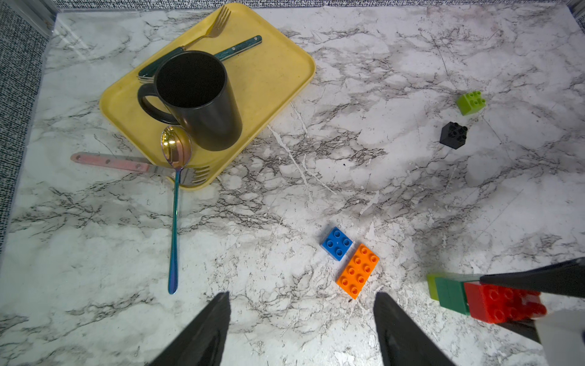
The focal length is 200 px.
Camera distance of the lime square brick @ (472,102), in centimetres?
35.4 centimetres.
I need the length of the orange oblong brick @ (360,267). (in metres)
0.061 metres.
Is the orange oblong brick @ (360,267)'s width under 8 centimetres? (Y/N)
Y.
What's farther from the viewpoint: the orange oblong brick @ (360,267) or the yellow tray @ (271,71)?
The yellow tray.
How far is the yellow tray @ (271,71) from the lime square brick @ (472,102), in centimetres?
35.1 centimetres.
